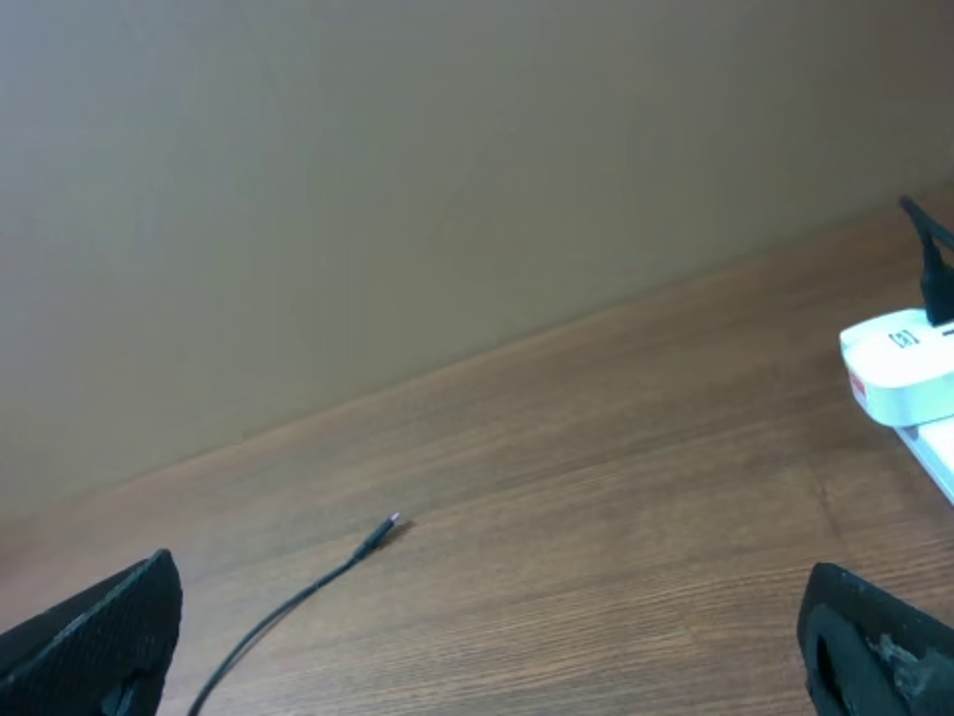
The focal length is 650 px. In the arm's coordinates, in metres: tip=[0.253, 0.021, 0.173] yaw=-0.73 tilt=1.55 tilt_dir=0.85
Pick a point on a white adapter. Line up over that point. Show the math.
White adapter: at (927, 368)
Spot straight below the gripper: below the image
Offset right in the image ≈ 0.156 m
Offset up in the image ≈ 0.187 m
Image right, in the arm's axes = (cos(yaw), sin(yaw)) = (cos(-0.73), sin(-0.73)) = (0.745, -0.667)
Image up, in the arm's axes = (-sin(yaw), cos(yaw)) = (0.667, 0.745)
Move = offset right * image right + offset up * image up = 0.156 * (0.745, -0.667) + 0.187 * (0.667, 0.745) = (0.241, 0.035) m
Target = tip + move = (0.253, 0.021) + (0.241, 0.035) = (0.494, 0.056) m
Length of the move = sqrt(0.241^2 + 0.035^2) = 0.244 m
Lined up before moving (within 0.02 m)? 0.244 >= 0.02, so no
